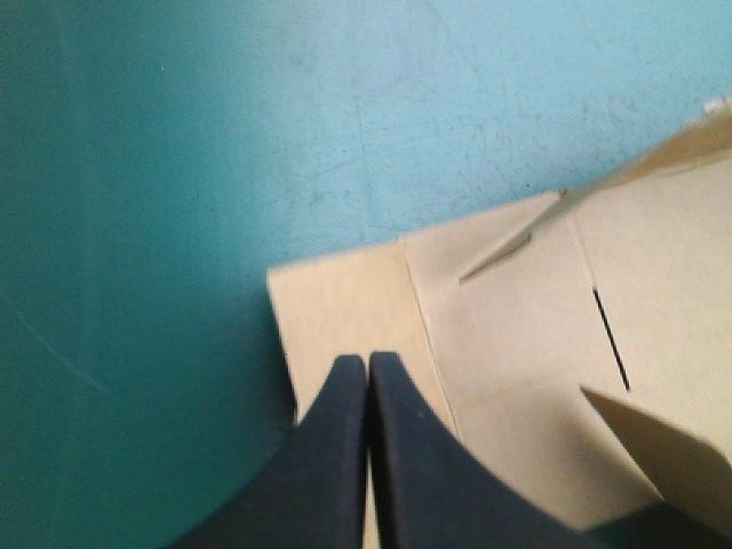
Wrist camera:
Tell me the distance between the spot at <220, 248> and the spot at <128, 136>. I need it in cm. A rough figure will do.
8 centimetres

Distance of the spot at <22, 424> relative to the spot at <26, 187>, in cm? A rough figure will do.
12 centimetres

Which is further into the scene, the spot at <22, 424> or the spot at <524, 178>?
The spot at <524, 178>

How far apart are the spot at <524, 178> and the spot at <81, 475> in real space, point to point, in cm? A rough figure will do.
29 centimetres

